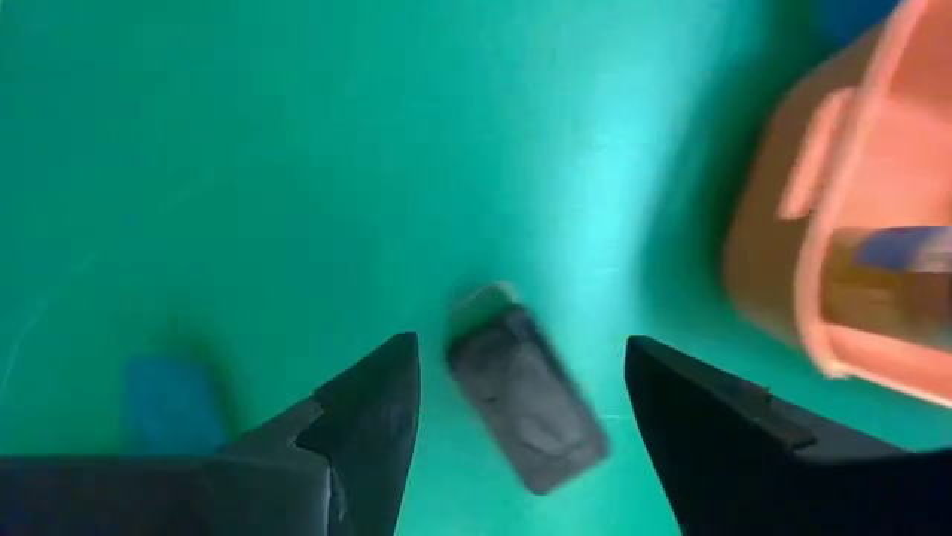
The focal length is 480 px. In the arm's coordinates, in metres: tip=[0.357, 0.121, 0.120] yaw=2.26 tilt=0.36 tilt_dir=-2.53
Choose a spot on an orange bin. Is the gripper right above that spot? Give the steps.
Orange bin: pixel (890, 125)
Going straight down, the gripper lands at: (510, 329)
Gap right in the picture ≈ 0.188 m
Gap up in the picture ≈ 0.088 m
Picture right, in the arm's axes = (cos(yaw), sin(yaw)) = (cos(2.26), sin(2.26)) = (-0.636, 0.772)
Picture up, in the arm's axes = (-sin(yaw), cos(yaw)) = (-0.772, -0.636)
Move = gap right × picture right + gap up × picture up = 0.188 × (-0.636, 0.772) + 0.088 × (-0.772, -0.636) = (-0.188, 0.089) m
Goal = tip + move = (0.357, 0.121) + (-0.188, 0.089) = (0.169, 0.210) m
Distance to move = √((-0.188)² + 0.089²) = 0.208 m
Lined up (within 0.02 m)? 0.208 ≥ 0.02, so no
